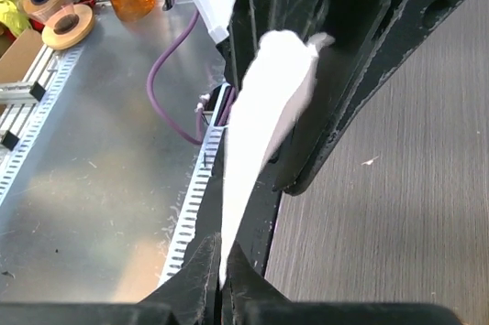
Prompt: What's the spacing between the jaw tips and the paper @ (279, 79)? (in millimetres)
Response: 69 millimetres

